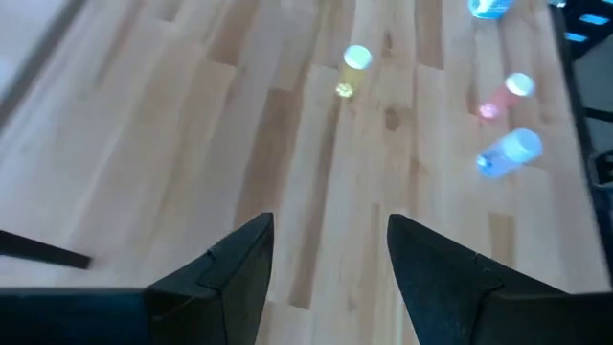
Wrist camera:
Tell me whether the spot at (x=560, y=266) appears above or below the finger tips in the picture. In the picture, the spot at (x=560, y=266) is below the finger tips.
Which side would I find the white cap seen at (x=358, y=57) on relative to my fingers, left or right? Confirmed: right.
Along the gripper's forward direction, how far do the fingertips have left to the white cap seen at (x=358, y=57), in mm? 248 mm forward.
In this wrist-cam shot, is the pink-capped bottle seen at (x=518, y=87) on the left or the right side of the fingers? Right, I think.
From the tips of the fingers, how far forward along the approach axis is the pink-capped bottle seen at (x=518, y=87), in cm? 25.5 cm ahead.
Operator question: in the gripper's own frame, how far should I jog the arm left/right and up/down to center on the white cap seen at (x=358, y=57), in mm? The in-plane displacement from the gripper axis to the white cap seen at (x=358, y=57) amounts to 41 mm right and 61 mm up.
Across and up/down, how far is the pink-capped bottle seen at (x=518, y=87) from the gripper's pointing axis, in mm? Move the gripper 220 mm right and 31 mm up.
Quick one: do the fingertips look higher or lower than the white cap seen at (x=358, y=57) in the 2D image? The fingertips are lower in the 2D image.
